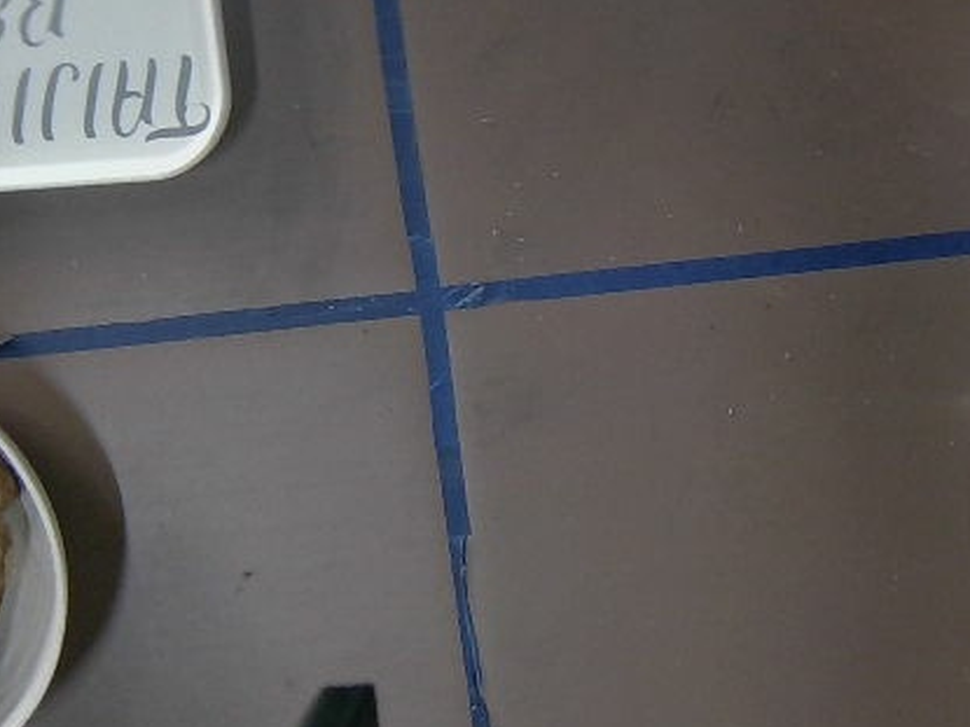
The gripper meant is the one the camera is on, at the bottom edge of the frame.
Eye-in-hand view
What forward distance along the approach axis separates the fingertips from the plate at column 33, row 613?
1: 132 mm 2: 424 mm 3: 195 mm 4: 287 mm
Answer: 4
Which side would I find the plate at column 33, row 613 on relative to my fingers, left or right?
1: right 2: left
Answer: 2
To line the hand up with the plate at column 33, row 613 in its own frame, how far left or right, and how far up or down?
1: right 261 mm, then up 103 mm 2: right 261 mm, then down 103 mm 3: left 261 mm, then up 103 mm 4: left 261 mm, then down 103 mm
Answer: 4
